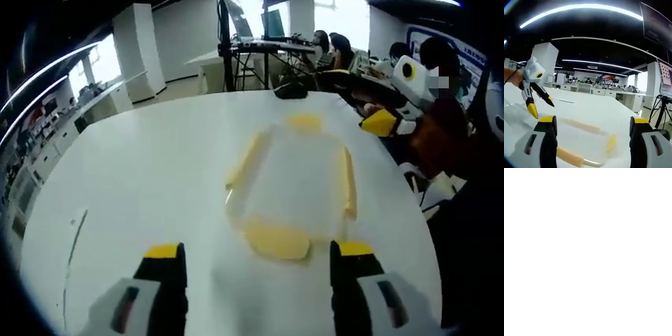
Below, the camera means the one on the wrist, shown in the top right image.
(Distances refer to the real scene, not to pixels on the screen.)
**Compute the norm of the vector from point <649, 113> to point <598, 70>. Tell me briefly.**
The distance is about 3.98 m.

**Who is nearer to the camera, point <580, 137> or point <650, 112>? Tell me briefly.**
Point <580, 137> sits closer.

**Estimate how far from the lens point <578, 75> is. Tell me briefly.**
About 5.04 m from the camera.

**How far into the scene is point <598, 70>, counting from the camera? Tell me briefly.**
Approximately 4.91 m.

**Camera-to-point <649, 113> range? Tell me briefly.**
About 2.24 m.

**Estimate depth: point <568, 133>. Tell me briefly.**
Depth: 0.19 m.

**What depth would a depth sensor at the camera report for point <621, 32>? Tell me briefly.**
Looks like 1.91 m.

